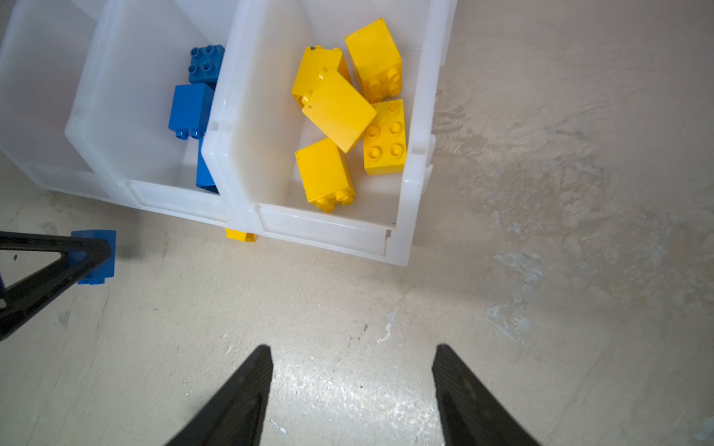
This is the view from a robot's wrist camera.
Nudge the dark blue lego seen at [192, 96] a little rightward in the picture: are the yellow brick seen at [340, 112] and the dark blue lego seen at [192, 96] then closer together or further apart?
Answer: Closer together.
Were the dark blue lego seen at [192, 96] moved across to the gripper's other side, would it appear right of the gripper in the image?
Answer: Yes.
